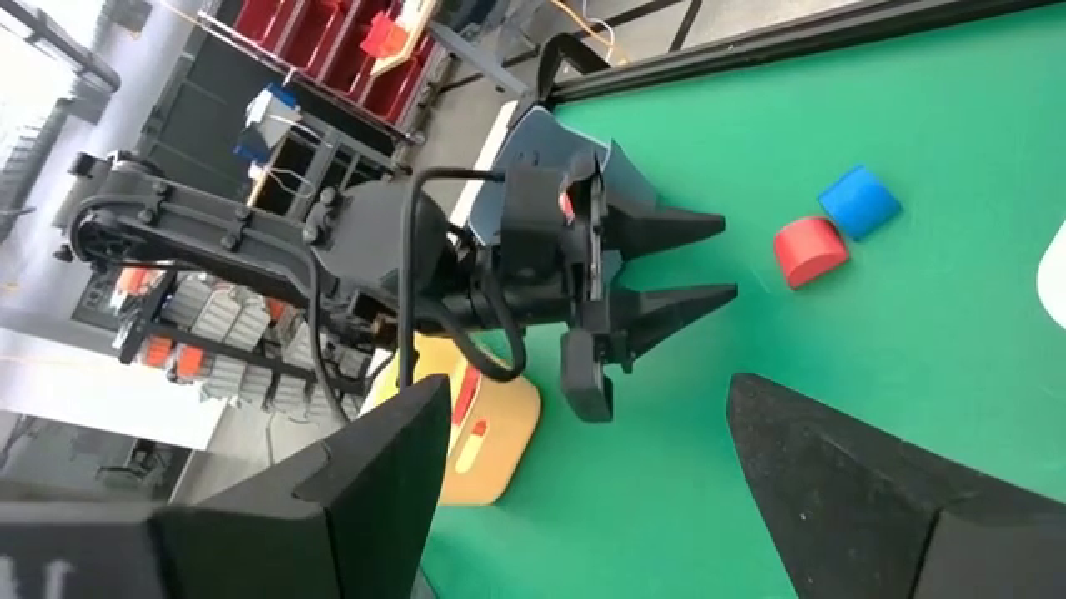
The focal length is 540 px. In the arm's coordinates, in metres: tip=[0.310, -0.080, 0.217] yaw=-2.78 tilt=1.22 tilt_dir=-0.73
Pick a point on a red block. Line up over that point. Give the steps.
Red block: at (808, 243)
Going straight down, the gripper lands at: (988, 542)
Error right in the image ≈ -0.014 m
Error up in the image ≈ 0.164 m
Image right, in the arm's axes = (cos(yaw), sin(yaw)) = (cos(-2.78), sin(-2.78)) = (-0.935, -0.354)
Image up, in the arm's axes = (-sin(yaw), cos(yaw)) = (0.354, -0.935)
Move = error right * image right + error up * image up = -0.014 * (-0.935, -0.354) + 0.164 * (0.354, -0.935) = (0.071, -0.148) m
Target = tip + move = (0.310, -0.080) + (0.071, -0.148) = (0.381, -0.228) m
Distance to move = sqrt(0.071^2 + (-0.148)^2) = 0.164 m
Lined up to begin with (within 0.02 m)? 0.164 >= 0.02, so no
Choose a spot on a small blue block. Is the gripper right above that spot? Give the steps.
Small blue block: at (860, 205)
Going straight down, the gripper lands at: (988, 542)
Error right in the image ≈ 0.018 m, ignoring height (the point only appears left of the landing spot because of the viewpoint)
Error up in the image ≈ 0.174 m
Image right, in the arm's axes = (cos(yaw), sin(yaw)) = (cos(-2.78), sin(-2.78)) = (-0.935, -0.354)
Image up, in the arm's axes = (-sin(yaw), cos(yaw)) = (0.354, -0.935)
Move = error right * image right + error up * image up = 0.018 * (-0.935, -0.354) + 0.174 * (0.354, -0.935) = (0.045, -0.169) m
Target = tip + move = (0.310, -0.080) + (0.045, -0.169) = (0.355, -0.249) m
Distance to move = sqrt(0.045^2 + (-0.169)^2) = 0.175 m
Lined up (within 0.02 m)? 0.175 >= 0.02, so no
